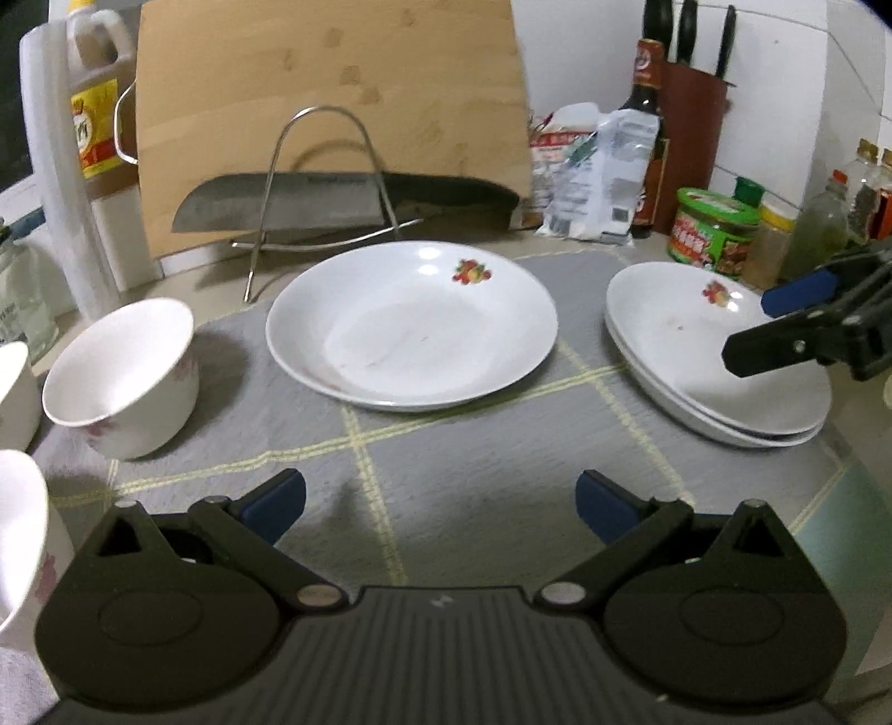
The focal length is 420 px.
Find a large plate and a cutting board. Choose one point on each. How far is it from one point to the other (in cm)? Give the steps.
Large plate: pixel (397, 325), depth: about 27.7 cm
Cutting board: pixel (432, 74), depth: about 29.6 cm
Difference across the image: about 23.1 cm
Depth difference = 29.6 - 27.7 = 1.9 cm
Total distance = sqrt(difference across the image^2 + depth difference^2) = sqrt(23.1^2 + 1.9^2) = 23.2 cm
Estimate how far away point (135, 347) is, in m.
0.21
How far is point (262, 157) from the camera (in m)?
0.27
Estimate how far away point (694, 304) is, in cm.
28.9
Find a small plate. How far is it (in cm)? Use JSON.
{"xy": [673, 313], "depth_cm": 28.8}
